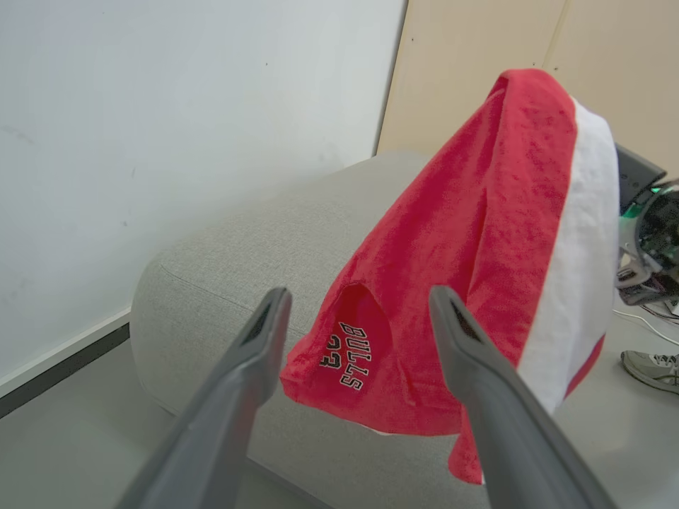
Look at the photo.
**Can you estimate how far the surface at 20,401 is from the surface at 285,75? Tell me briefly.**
The distance is about 89.0 cm.

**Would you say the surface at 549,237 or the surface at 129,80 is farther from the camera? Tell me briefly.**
I think the surface at 129,80.

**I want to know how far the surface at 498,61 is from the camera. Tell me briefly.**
That's 128.6 cm.

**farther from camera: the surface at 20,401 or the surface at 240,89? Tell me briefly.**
The more distant is the surface at 240,89.

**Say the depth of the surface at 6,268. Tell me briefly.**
I'd say 49.8 cm.

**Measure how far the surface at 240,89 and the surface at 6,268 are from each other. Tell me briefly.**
Straight line: 55.9 cm.

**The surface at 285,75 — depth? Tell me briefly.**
90.9 cm or so.

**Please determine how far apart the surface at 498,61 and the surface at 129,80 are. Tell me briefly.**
126.7 cm or so.

